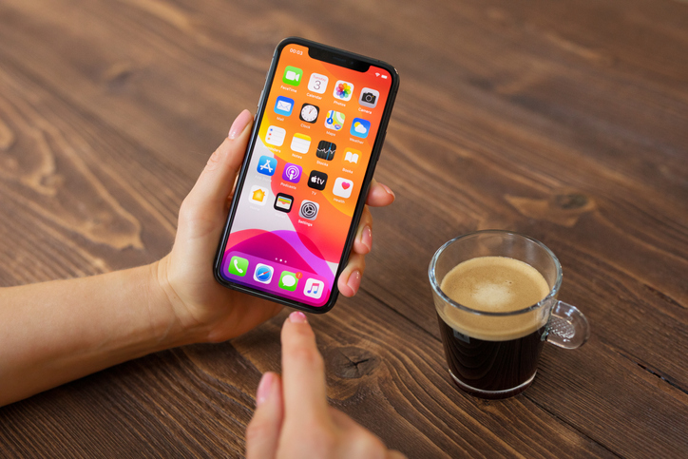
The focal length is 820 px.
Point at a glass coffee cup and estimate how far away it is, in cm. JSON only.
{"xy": [499, 310], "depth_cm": 39.9}
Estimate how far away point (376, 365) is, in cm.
43.9
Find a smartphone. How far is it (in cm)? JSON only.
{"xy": [305, 175], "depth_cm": 44.6}
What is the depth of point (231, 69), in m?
0.631
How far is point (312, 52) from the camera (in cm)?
44.7
